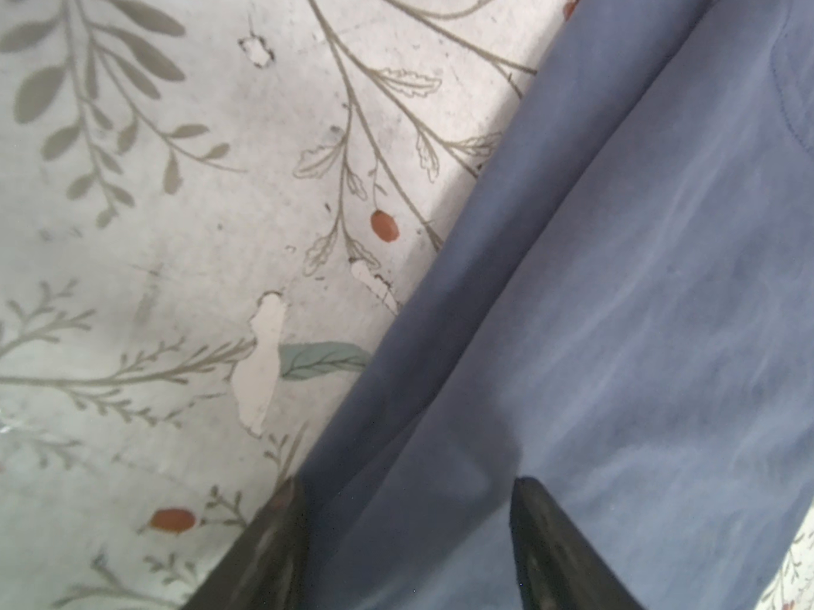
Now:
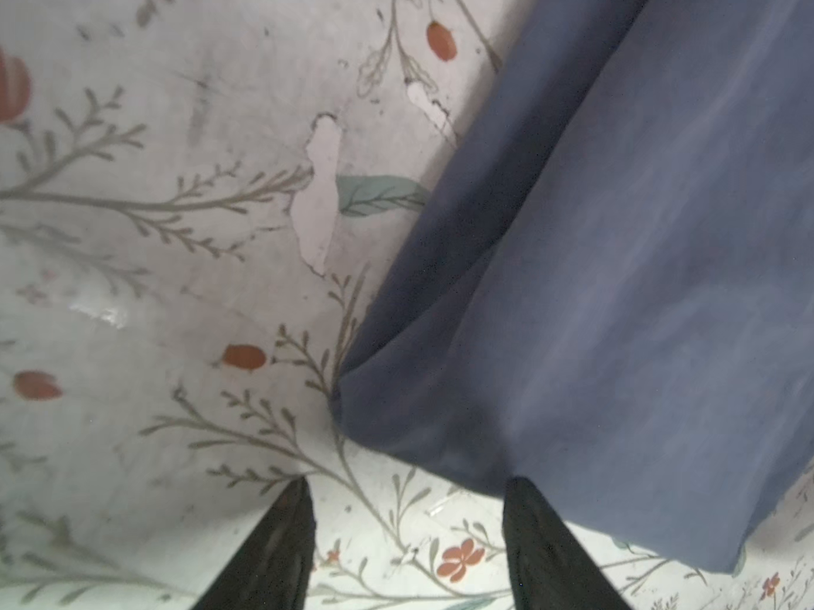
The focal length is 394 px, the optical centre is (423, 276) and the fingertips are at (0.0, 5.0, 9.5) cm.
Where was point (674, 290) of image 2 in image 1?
[601, 452]
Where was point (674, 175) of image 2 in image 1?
[599, 345]
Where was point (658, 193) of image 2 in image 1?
[585, 361]
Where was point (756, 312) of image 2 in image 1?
[682, 469]
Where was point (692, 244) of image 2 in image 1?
[619, 408]
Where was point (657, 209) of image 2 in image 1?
[585, 375]
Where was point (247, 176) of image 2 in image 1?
[190, 350]
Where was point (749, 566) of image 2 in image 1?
out of view
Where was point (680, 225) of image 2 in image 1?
[609, 386]
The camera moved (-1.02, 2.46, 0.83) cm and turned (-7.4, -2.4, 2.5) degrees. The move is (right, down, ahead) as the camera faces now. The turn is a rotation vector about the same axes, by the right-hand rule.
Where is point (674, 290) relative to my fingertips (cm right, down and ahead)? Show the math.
In image 1: (601, 452)
Lens distortion: small, but non-square pixels can throw off triangulation
Estimated depth ≈ 11.0 cm
Right of the camera = (x − centre x) × depth ÷ focal length = (674 − 423) × 11.0 ÷ 394 = 7.0 cm
Down from the camera = (y − centre y) × depth ÷ focal length = (290 − 276) × 11.0 ÷ 394 = 0.4 cm
From the fingertips = (right, down, depth) − fingertips = (7.0, 0.4, 11.0) − (0.0, 5.0, 9.5) = (7.0, -4.6, 1.5) cm
If I closed now, would that point be between the fingertips? no
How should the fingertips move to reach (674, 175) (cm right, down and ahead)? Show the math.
In image 1: (599, 345)
Lens distortion: small, but non-square pixels can throw off triangulation
Estimated depth ≈ 9.8 cm
Right of the camera ≈ 6.3 cm
Down from the camera ≈ -2.3 cm
From the fingertips = (right, down, depth) − fingertips = (6.3, -2.3, 9.8) − (0.0, 5.0, 9.5) = (6.3, -7.3, 0.3) cm
If I closed now, would that point be between the fingertips? no
